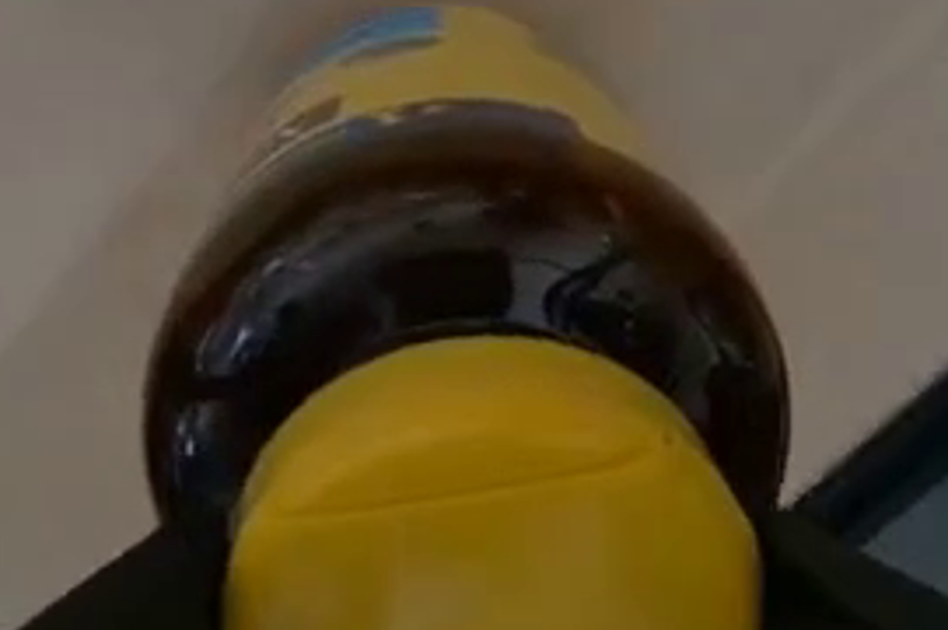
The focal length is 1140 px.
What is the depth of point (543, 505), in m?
0.09
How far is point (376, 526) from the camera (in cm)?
9.1
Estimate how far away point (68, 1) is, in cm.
20.5
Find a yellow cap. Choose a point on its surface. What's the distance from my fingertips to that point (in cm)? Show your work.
Where the fingertips would meet: pixel (486, 567), depth ~ 11.0 cm
Yellow cap: pixel (494, 572), depth ~ 9.1 cm
Ahead = object depth - fingertip depth = 9.1 - 11.0 = -1.9 cm
Right of the fingertips ~ -0.1 cm
Down from the fingertips ~ -0.3 cm
Straight-line distance = sqrt(ahead**2 + right**2 + down**2) = sqrt((-1.9)**2 + (-0.1)**2 + (-0.3)**2) = 1.9 cm
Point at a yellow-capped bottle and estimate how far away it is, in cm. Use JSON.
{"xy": [470, 376], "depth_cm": 9.2}
